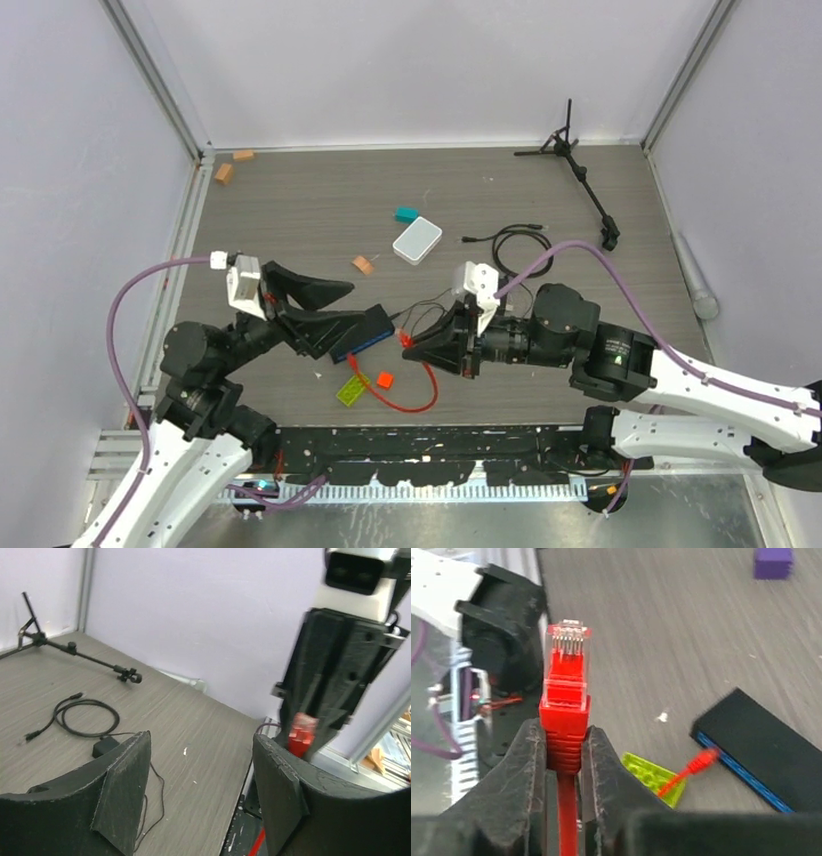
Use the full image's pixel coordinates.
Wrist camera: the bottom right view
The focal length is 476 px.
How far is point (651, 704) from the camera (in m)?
0.520
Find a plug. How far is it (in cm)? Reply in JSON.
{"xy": [565, 672], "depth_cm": 12.6}
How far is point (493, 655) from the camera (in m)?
0.461
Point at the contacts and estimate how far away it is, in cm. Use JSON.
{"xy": [568, 635], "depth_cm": 12.2}
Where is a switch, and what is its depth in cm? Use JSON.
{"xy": [776, 751], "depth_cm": 43.7}
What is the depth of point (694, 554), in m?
0.642
